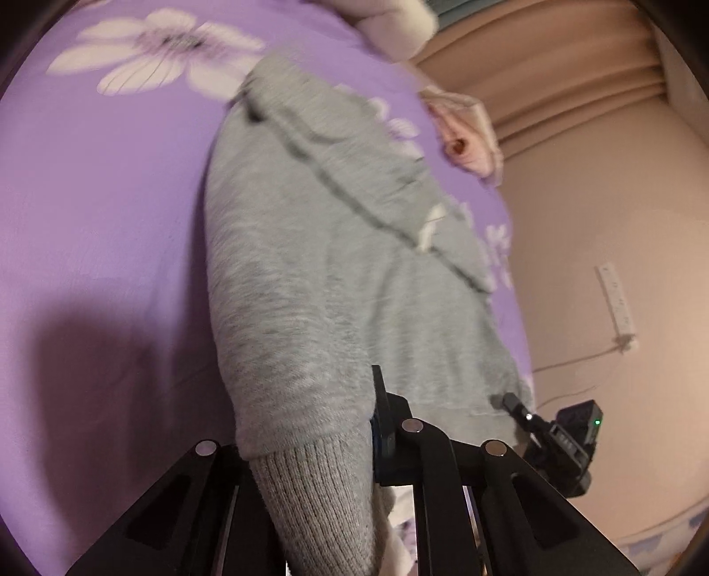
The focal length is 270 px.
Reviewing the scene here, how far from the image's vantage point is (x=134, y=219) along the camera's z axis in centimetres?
9.0

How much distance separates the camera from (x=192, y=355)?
9.7cm

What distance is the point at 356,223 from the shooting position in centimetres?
21.7

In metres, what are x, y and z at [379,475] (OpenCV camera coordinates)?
(0.007, 0.048, 0.066)

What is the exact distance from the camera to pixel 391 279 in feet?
0.74

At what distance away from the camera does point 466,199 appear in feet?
1.98

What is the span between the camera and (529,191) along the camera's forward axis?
1197mm

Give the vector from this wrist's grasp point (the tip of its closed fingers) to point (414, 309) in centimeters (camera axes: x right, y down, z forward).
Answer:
(5.3, -3.0, 10.3)

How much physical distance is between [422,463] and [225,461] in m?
0.06

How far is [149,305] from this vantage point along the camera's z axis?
88 mm

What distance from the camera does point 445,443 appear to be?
70 mm

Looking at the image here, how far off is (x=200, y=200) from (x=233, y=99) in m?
0.12

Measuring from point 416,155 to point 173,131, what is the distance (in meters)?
0.44

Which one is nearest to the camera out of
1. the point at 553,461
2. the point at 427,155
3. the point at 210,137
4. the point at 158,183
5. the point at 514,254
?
the point at 158,183

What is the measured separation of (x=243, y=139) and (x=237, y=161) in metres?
0.03

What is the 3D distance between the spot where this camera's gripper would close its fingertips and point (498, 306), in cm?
51.2

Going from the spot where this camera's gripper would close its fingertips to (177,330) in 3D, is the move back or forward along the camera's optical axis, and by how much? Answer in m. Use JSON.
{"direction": "back", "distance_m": 0.036}

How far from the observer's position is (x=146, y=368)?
81mm

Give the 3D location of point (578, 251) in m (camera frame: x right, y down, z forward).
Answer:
(1.054, -0.247, 0.934)

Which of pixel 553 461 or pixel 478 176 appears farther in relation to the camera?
pixel 478 176

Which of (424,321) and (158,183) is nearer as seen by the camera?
(158,183)

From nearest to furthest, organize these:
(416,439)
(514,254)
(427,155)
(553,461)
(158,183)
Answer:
1. (416,439)
2. (158,183)
3. (553,461)
4. (427,155)
5. (514,254)

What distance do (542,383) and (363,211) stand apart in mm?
1127

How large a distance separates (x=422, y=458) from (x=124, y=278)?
0.12 metres

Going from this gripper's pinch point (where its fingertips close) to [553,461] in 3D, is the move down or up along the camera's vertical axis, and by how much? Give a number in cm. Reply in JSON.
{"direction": "down", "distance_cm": 15.6}

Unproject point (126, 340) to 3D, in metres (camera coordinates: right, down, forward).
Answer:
(-0.086, 0.014, 0.077)

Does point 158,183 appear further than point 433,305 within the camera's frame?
No
